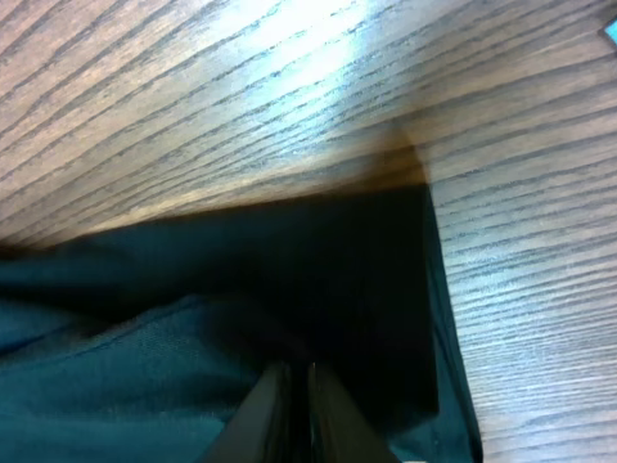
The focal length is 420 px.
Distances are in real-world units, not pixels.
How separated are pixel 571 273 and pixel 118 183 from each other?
0.195 metres

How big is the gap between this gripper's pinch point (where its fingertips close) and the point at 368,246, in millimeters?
88

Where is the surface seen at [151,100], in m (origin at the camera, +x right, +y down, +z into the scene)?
(-0.063, -0.052, 0.165)

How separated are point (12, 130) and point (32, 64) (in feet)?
0.114

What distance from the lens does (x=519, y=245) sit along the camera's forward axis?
16.6cm

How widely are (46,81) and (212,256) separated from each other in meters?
0.101

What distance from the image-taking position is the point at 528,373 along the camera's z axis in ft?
0.638

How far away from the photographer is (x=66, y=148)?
7.18 inches

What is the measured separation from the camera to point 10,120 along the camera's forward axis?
18.0 cm

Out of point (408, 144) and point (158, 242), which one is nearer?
point (408, 144)

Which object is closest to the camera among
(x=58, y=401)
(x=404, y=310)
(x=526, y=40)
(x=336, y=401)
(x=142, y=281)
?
(x=336, y=401)

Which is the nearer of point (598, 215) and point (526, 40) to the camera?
point (526, 40)

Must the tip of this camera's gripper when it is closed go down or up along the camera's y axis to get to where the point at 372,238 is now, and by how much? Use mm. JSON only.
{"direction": "up", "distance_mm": 32}

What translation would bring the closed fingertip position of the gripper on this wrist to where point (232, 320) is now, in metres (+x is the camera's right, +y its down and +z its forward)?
(-0.034, 0.008, 0.104)

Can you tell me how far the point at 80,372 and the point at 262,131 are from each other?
0.564 feet

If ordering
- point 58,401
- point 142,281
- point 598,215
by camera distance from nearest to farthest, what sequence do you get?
point 598,215, point 142,281, point 58,401

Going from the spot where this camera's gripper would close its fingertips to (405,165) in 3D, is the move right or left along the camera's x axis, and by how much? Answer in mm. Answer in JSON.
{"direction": "right", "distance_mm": 39}

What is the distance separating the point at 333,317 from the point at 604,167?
11.9cm

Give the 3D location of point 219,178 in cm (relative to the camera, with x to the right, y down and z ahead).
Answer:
(-3.8, -2.3, 17.6)

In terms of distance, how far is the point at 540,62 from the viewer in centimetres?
13.6

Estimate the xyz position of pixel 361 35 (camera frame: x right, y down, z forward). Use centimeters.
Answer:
(1.8, -6.6, 14.1)

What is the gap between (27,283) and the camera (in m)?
0.217

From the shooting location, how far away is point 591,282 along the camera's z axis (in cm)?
16.8

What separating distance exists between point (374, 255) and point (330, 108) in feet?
0.203

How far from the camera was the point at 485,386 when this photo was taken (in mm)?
202

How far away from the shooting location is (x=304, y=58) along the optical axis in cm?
14.8
